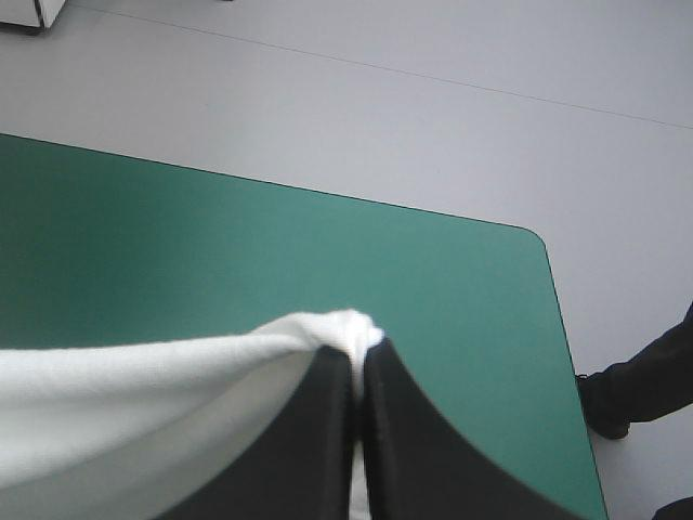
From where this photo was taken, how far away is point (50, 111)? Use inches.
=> 71.0
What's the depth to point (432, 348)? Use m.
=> 0.626
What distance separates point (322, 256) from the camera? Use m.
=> 0.682
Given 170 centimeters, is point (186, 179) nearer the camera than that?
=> Yep.
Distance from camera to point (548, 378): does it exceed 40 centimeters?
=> Yep.
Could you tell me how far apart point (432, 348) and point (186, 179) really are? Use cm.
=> 38.8
